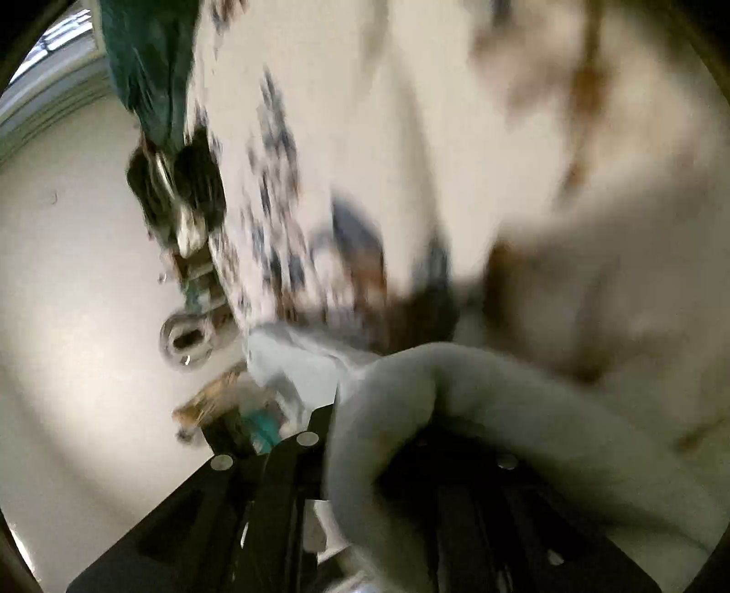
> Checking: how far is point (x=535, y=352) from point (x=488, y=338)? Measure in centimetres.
About 2.6 cm apart.
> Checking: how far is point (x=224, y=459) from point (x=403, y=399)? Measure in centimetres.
About 6.1 cm apart.
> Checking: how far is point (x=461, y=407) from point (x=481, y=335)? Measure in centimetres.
About 5.9 cm apart.
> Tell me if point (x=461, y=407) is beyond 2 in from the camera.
yes
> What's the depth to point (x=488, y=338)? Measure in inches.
It's about 5.1 in away.
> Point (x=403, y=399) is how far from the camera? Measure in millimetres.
About 83 mm from the camera.
